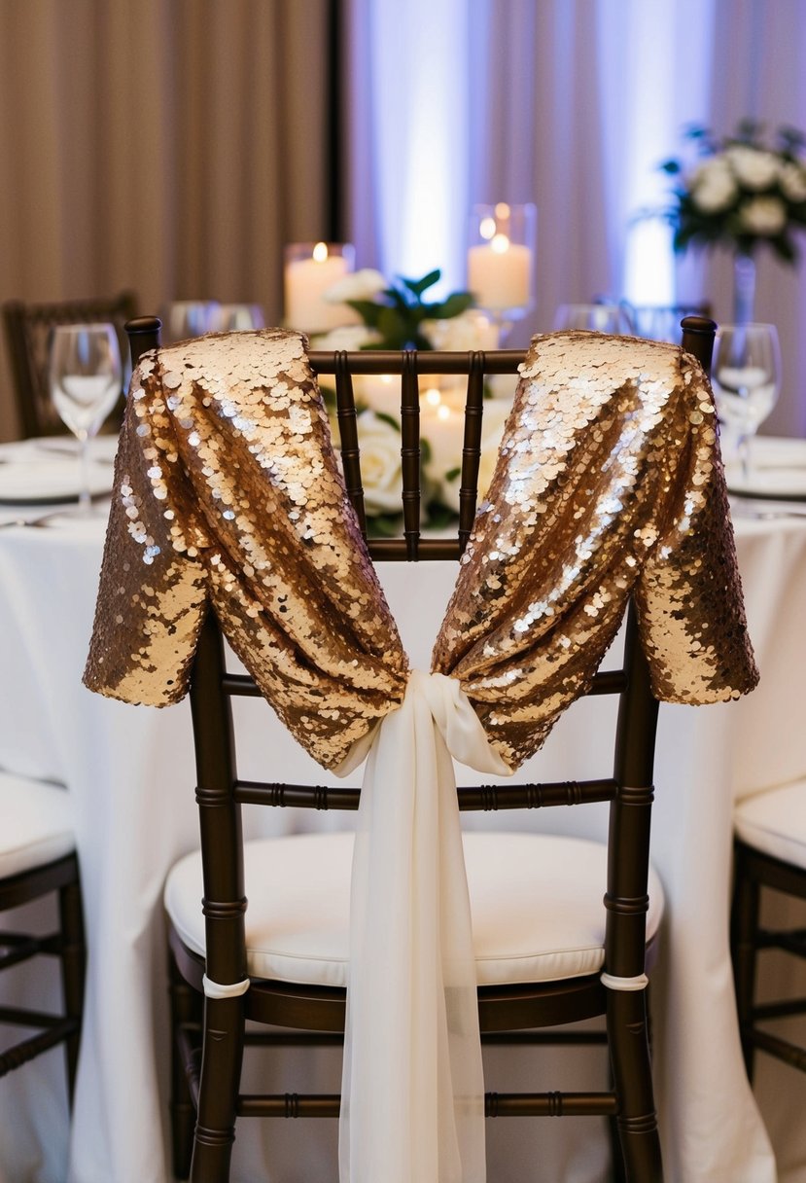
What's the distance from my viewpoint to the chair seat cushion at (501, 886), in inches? The depth is 74.9in.
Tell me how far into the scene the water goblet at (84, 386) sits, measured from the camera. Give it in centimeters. Close to 224.4cm.
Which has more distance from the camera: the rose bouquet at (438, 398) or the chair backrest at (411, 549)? The farther one is the rose bouquet.
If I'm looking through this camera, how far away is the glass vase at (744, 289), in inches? About 128.1in.
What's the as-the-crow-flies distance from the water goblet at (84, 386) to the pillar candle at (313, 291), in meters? Estimated: 0.524m.
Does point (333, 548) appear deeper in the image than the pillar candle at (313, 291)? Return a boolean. false
